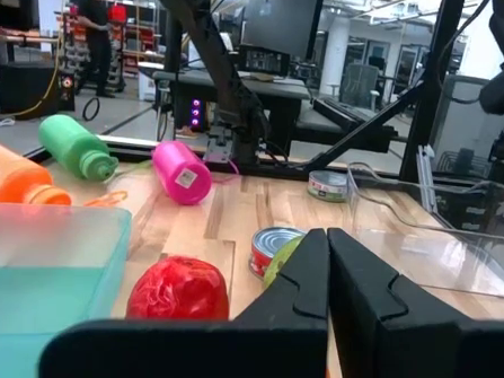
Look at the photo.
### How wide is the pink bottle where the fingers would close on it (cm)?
6.9 cm.

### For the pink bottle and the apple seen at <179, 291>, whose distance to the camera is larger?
The pink bottle.

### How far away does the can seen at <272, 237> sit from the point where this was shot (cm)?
44.8 cm.

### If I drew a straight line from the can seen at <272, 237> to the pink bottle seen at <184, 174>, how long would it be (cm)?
19.2 cm.

